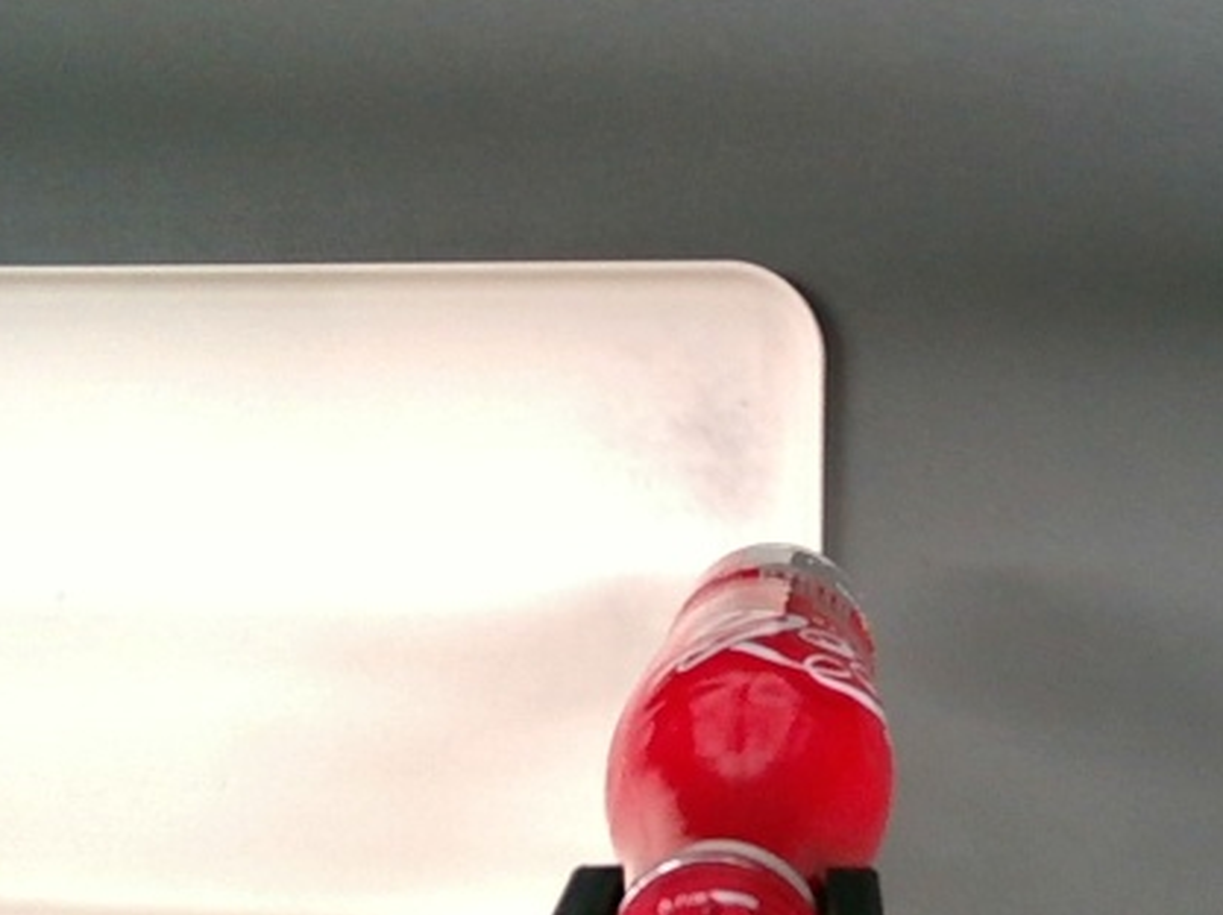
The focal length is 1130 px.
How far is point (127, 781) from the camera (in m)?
0.45
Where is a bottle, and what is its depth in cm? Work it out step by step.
Position in the image: (749, 749)
Endpoints: (614, 837), (878, 846)
Apparent size = sqrt((878 - 614)^2 + (846 - 837)^2) = 264 px
True size: about 4.1 cm
Distance = focal length * true size / apparent size = 1130 * 4.1 / 264 = 17.5 cm
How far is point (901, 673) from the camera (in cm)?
42.5
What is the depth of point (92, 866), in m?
0.45
